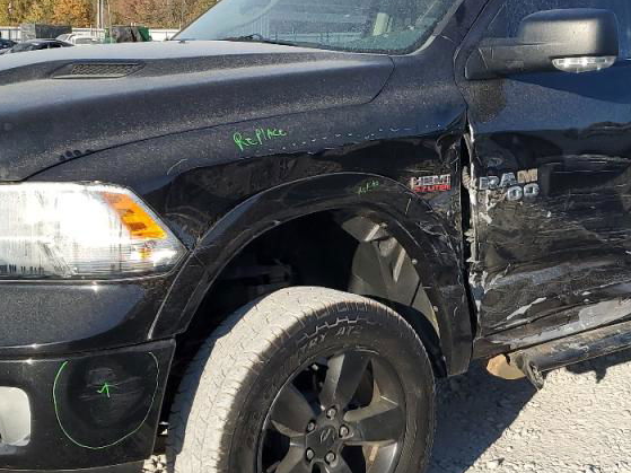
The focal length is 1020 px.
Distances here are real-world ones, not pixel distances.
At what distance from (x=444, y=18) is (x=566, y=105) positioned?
49cm

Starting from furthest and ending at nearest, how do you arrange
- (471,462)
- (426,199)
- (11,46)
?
(11,46)
(471,462)
(426,199)

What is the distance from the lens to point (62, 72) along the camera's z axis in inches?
121

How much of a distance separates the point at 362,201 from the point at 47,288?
2.85 feet

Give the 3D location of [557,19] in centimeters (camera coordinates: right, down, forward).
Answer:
(72, -65, 299)

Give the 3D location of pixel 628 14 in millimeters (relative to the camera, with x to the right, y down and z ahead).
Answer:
(1148, -821, 3635)

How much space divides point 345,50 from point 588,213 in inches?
38.7

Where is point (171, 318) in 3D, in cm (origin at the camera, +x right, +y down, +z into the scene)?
(-36, 21, 261)

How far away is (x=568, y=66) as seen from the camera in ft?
10.1

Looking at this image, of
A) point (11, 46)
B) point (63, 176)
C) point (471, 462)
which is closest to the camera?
point (63, 176)

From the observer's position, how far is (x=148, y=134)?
8.68ft

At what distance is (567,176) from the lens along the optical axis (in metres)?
3.28

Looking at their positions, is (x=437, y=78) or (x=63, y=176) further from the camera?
(x=437, y=78)

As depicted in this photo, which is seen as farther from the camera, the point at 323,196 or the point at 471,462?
the point at 471,462

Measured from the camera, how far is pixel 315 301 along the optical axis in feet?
9.28

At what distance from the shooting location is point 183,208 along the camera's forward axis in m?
2.60

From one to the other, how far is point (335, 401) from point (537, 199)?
0.95m

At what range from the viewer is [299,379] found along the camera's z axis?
2.95m

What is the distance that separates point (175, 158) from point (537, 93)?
127cm

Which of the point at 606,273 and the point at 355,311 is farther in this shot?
the point at 606,273

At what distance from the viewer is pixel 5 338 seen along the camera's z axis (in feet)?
8.25

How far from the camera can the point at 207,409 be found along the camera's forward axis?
8.82 feet

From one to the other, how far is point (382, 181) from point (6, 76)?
3.68ft
